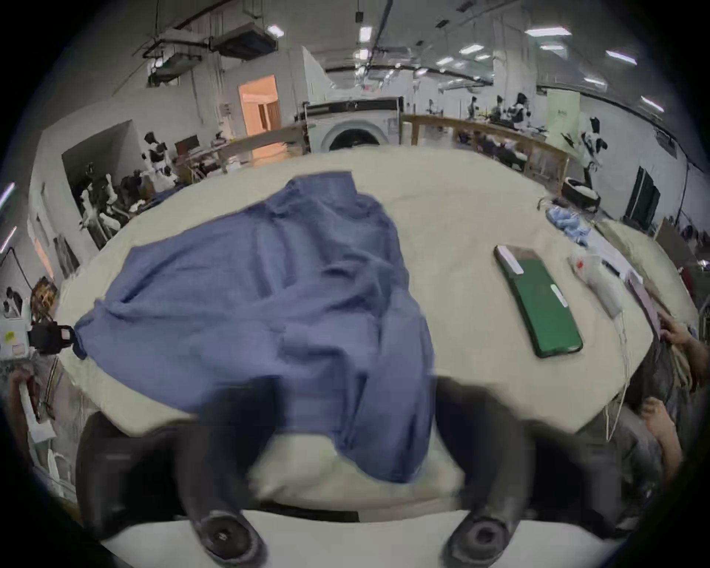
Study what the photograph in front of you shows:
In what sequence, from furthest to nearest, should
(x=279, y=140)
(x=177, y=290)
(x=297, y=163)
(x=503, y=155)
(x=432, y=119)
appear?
1. (x=503, y=155)
2. (x=279, y=140)
3. (x=432, y=119)
4. (x=297, y=163)
5. (x=177, y=290)

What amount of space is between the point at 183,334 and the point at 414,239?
342 millimetres

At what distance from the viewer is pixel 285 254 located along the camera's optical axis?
0.303 metres

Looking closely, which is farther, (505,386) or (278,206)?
(278,206)

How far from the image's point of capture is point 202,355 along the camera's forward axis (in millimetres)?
193

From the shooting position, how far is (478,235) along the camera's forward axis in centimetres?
28.1

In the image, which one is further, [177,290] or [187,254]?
[187,254]

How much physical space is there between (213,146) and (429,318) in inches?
164.40

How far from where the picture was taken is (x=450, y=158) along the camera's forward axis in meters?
0.653

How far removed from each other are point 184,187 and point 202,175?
0.875 metres

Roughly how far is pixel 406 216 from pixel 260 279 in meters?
0.245

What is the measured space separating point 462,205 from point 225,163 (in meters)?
1.981

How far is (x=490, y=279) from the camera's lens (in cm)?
21.9

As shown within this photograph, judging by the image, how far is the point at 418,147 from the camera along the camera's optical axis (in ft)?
2.626

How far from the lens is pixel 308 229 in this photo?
12.37 inches

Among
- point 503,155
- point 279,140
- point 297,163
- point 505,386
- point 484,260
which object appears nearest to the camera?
point 505,386

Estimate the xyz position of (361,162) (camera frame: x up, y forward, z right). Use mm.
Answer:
(392, 605, 20)

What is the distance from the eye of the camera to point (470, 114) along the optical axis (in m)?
4.001

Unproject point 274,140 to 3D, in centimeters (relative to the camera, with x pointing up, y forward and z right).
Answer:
(104.2, 122.6, -58.1)

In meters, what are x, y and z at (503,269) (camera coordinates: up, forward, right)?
(0.020, 0.229, 0.193)

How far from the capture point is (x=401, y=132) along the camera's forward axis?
1123 millimetres

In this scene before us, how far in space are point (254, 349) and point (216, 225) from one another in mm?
341

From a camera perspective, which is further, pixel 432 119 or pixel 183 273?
pixel 432 119
